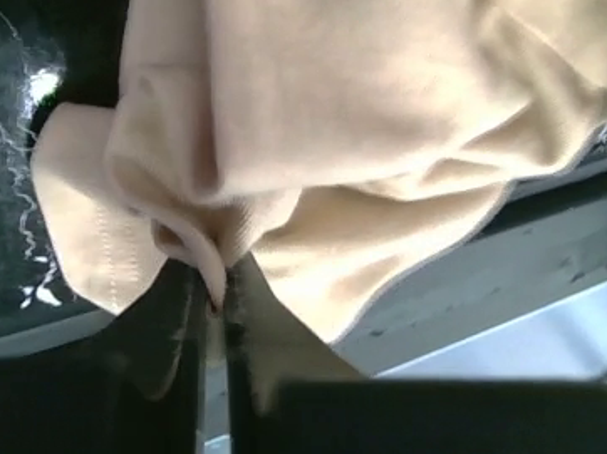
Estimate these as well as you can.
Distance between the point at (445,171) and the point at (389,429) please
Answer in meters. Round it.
~0.14 meters
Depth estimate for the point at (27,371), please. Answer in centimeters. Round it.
Around 3 centimeters.
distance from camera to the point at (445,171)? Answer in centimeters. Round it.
It's about 16 centimeters away.
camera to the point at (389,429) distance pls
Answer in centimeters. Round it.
3 centimeters from the camera.
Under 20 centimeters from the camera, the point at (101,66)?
yes
